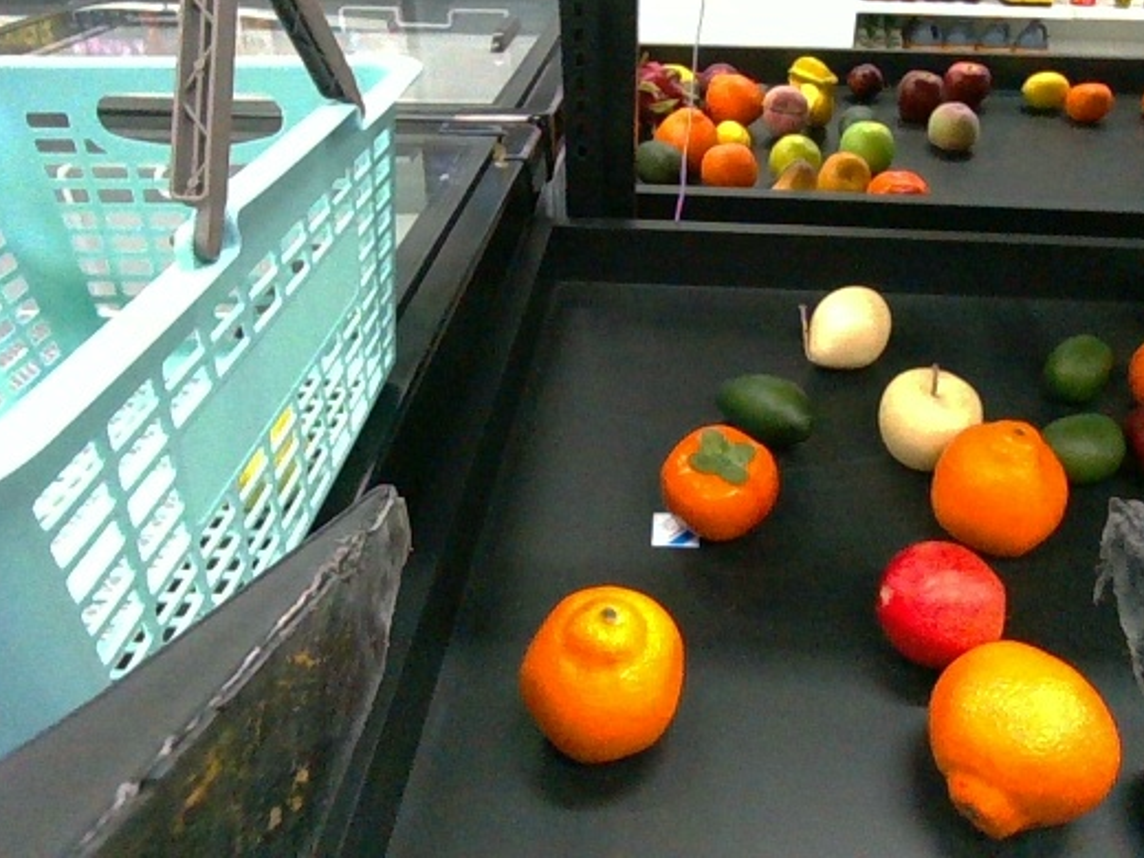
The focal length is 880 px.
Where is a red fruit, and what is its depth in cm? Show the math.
Pixel: (940, 601)
Endpoints: (882, 629), (994, 571)
Span in pixels = √((994 - 882)² + (629 - 571)²) = 126 px
True span ≈ 8.0 cm
Depth = focal length × true span / span in pixels = 880 × 8.0 / 126 = 55.9 cm
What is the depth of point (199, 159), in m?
0.272
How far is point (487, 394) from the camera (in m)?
0.702
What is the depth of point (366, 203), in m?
0.450
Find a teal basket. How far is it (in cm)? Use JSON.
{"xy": [128, 375], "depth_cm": 23.8}
